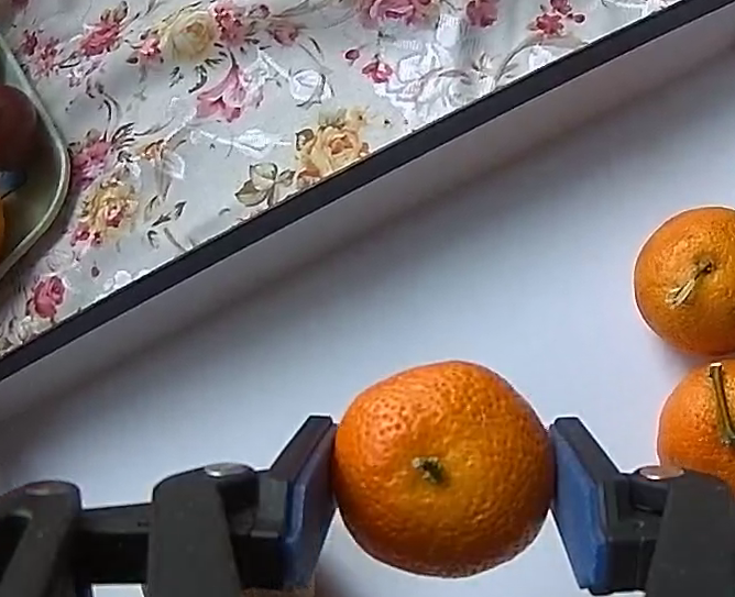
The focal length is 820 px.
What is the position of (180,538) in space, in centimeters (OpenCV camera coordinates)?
(-1.9, 2.5, 8.1)

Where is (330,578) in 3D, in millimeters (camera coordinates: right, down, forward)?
(-13, 87, 245)

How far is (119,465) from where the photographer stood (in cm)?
27.7

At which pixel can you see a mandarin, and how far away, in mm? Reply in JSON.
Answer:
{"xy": [443, 466], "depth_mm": 115}

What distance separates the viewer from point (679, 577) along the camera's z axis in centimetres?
7.0

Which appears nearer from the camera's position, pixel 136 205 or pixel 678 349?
pixel 678 349

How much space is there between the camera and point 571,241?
250 millimetres

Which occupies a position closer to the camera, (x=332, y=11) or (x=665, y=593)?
(x=665, y=593)

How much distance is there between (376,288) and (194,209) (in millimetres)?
79

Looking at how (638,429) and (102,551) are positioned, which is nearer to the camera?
(102,551)

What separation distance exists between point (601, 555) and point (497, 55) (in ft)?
0.720

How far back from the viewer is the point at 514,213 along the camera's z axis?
0.258 m

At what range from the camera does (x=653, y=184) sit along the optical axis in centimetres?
24.8

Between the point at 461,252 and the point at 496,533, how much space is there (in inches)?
6.05

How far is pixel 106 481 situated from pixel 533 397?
0.494ft

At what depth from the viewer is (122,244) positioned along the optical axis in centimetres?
30.3

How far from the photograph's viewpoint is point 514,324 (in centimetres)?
24.9

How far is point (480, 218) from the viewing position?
261 mm
